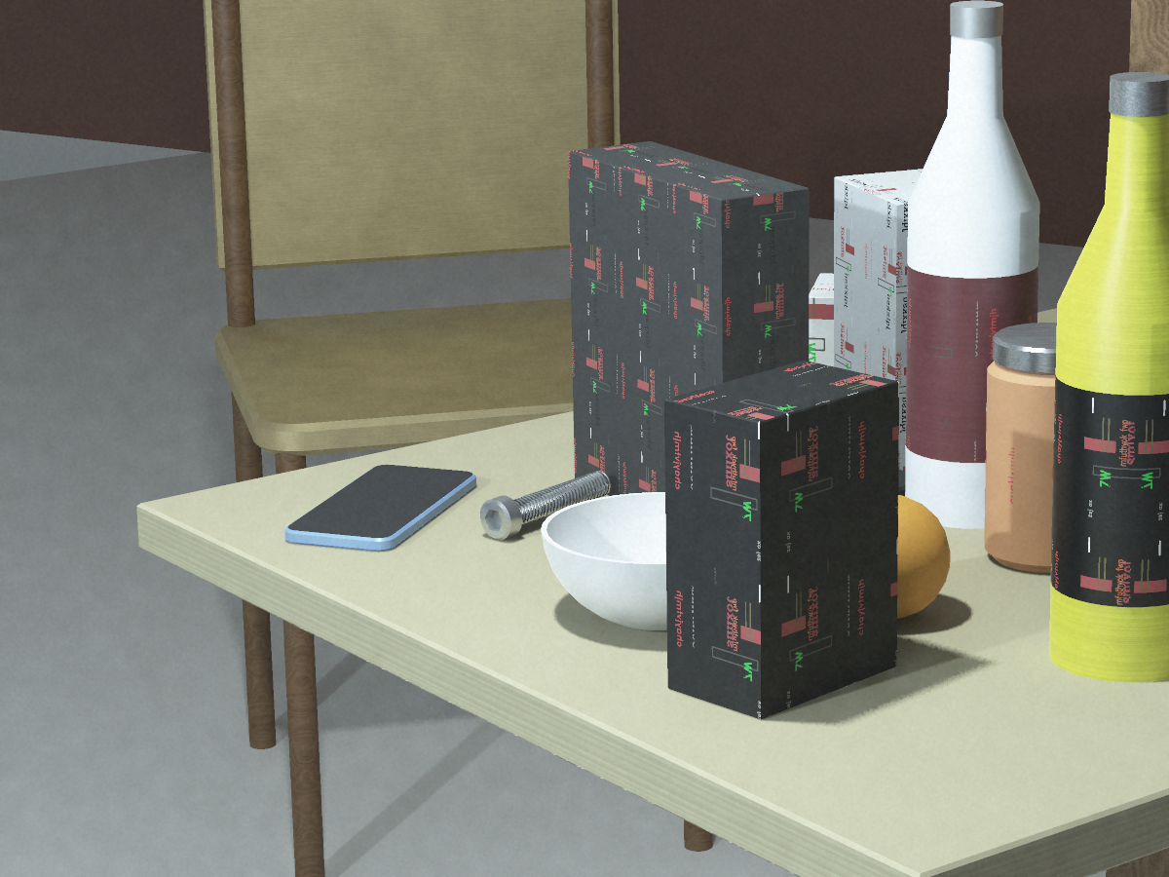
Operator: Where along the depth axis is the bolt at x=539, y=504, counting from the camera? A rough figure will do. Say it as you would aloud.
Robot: one hundred eighty-three centimetres
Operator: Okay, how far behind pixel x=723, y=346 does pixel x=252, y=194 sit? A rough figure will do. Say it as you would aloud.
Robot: one hundred forty centimetres
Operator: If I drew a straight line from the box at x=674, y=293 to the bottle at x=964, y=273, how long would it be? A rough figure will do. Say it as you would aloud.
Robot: seventeen centimetres
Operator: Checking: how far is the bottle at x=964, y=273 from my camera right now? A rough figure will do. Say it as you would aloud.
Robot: one hundred seventy-eight centimetres
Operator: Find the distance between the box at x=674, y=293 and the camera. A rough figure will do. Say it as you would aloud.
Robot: one hundred seventy-nine centimetres
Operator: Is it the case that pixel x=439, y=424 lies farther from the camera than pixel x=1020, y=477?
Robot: yep
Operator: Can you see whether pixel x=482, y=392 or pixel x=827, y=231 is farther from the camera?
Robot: pixel x=827, y=231
